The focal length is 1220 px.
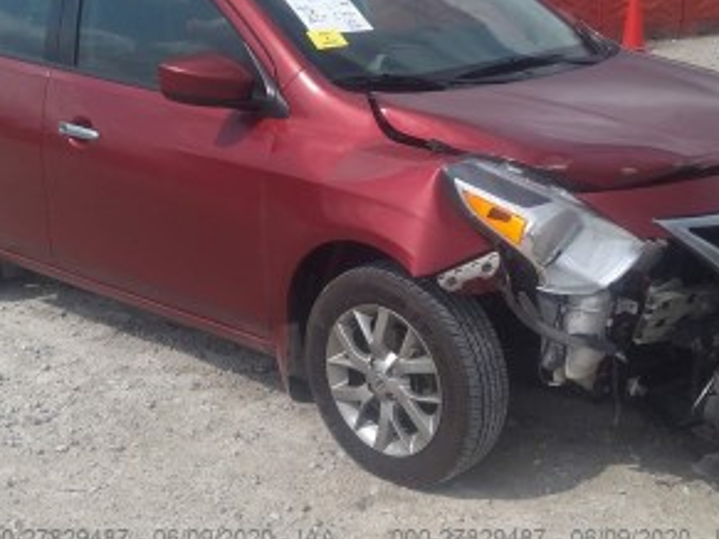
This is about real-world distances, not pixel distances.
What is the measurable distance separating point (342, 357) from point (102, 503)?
84 centimetres

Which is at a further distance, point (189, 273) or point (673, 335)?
point (189, 273)

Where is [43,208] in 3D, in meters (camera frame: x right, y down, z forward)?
(-1.21, -0.23, 4.66)

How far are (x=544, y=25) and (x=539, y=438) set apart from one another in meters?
1.63

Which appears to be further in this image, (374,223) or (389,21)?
(389,21)

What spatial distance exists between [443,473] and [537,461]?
40 cm

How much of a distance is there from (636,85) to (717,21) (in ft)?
32.6

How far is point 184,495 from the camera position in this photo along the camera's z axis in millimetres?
3716

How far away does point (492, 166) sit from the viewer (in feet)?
11.0

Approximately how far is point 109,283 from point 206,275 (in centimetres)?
59

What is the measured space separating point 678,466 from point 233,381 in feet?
5.40

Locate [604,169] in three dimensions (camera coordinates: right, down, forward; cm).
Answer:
(67, -28, 332)

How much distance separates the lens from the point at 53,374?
464cm

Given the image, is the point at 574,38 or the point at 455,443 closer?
the point at 455,443

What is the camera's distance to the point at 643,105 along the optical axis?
3.83 m

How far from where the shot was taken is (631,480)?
12.0 feet

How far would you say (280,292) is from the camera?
3.88 metres

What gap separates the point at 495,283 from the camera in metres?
3.32

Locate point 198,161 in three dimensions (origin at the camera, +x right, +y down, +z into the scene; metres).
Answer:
(-0.53, -0.35, 4.00)

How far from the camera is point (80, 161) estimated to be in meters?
4.41

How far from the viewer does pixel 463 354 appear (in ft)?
11.1
